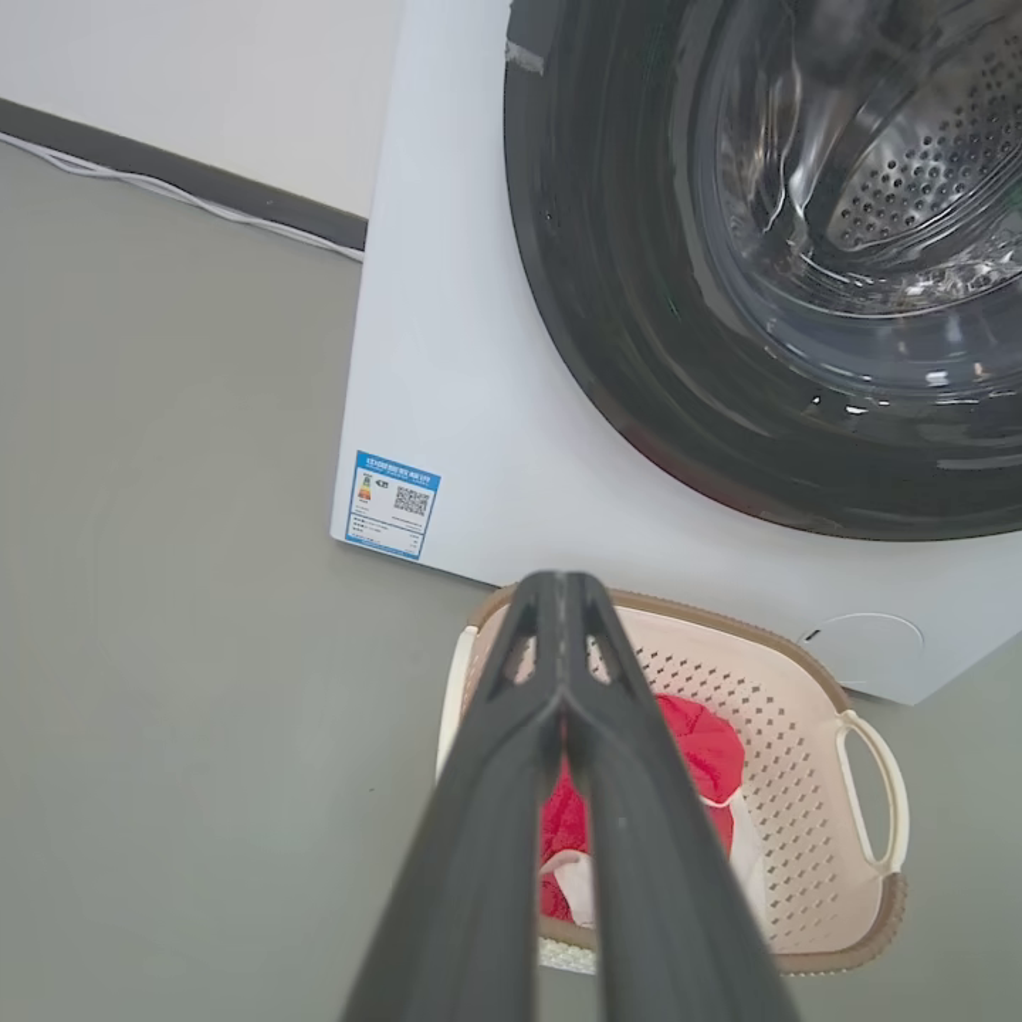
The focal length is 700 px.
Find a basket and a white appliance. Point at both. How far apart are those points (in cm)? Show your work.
Basket: at (716, 662), depth ~ 57.1 cm
White appliance: at (494, 487), depth ~ 57.5 cm
Offset across the image ~ 23.1 cm
Depth offset = 57.5 - 57.1 = 0.4 cm
Total distance = sqrt(offset across the image**2 + depth offset**2) = sqrt(23.1**2 + 0.4**2) = 23.1 cm
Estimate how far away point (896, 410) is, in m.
0.470
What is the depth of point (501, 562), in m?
0.639
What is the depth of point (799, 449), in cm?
48.0
